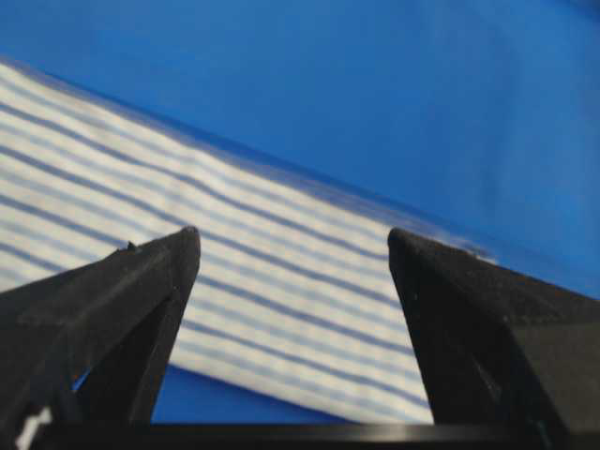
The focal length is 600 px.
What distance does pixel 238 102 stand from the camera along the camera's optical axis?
1.292ft

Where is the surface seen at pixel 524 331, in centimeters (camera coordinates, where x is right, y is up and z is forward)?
(3.6, -1.7, 9.1)

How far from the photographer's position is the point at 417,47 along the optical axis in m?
0.471

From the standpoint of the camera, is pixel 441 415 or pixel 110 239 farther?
pixel 110 239

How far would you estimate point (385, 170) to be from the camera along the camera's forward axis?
40.5 centimetres

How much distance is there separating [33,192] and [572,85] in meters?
0.434

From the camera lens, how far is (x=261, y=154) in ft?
1.246

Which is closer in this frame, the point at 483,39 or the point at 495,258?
the point at 495,258

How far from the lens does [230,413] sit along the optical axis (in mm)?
304

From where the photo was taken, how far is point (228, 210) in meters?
0.353

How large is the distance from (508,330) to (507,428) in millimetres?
15

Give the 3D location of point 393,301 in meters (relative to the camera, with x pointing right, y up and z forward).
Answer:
(0.061, -0.047, 0.352)

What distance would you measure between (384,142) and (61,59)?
0.218 m

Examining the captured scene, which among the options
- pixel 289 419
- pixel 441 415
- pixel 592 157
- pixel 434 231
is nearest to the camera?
pixel 441 415

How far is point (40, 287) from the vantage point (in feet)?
0.360

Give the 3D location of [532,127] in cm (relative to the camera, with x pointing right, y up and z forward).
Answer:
(19.2, 7.4, 46.8)

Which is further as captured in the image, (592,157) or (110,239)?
(592,157)

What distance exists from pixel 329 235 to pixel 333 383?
0.293 feet

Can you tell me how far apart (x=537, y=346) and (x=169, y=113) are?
31.8 centimetres

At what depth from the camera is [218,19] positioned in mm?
423

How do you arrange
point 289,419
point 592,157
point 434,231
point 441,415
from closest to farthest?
point 441,415, point 289,419, point 434,231, point 592,157

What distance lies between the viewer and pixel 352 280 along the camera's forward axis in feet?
1.146

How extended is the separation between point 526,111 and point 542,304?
414mm
